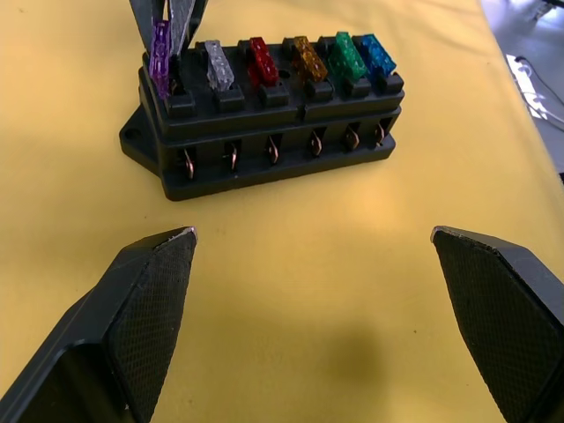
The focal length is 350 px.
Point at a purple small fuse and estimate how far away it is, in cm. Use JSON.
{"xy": [161, 28], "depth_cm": 10.7}
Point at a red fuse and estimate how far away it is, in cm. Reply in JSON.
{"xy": [263, 72], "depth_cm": 11.8}
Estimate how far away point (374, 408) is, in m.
0.098
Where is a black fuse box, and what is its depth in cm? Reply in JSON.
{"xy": [208, 141], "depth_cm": 11.3}
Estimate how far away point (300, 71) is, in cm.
12.9
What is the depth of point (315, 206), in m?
0.135
